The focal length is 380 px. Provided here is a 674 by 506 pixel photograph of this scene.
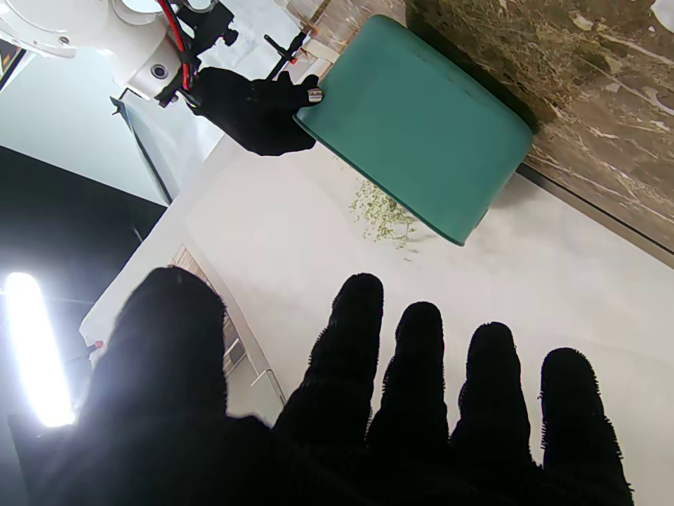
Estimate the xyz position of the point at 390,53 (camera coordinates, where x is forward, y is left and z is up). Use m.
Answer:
(0.407, -0.057, 0.212)

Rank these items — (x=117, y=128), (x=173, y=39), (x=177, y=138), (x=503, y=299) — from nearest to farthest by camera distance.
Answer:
(x=173, y=39) < (x=503, y=299) < (x=177, y=138) < (x=117, y=128)

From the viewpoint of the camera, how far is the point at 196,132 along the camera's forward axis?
2.087 meters

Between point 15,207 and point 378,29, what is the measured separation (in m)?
3.375

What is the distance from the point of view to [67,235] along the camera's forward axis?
3.015m

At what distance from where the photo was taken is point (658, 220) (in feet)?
1.222

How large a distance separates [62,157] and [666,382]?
335.9 cm

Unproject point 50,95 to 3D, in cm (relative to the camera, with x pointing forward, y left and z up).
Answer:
(246.0, 166.8, 92.2)

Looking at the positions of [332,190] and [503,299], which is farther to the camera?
[332,190]

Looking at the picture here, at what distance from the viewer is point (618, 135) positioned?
299 millimetres

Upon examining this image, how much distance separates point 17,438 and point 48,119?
1859 mm

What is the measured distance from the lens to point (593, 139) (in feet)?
1.104

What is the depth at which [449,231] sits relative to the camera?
428 millimetres

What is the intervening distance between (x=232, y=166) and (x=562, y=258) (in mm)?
947

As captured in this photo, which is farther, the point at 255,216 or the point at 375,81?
the point at 255,216

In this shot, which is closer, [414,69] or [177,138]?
[414,69]

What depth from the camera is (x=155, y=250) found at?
1.306 m

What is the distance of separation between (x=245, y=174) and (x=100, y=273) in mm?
2425

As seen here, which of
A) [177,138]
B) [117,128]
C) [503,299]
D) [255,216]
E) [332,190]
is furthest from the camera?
[117,128]

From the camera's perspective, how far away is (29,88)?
95.83 inches

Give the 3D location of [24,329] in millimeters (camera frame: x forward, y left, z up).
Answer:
(2409, 1785, -440)

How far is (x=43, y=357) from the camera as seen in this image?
7.560 ft

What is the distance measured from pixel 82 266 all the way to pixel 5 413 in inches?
41.14
